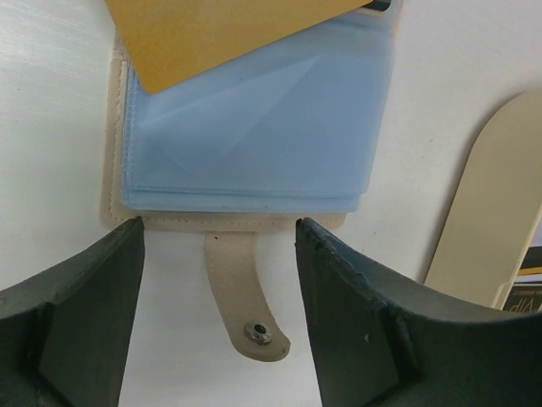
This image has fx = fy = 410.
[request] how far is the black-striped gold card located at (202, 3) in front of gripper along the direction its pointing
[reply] approximately 3.1 centimeters
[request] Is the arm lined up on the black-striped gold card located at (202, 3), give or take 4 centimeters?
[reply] no
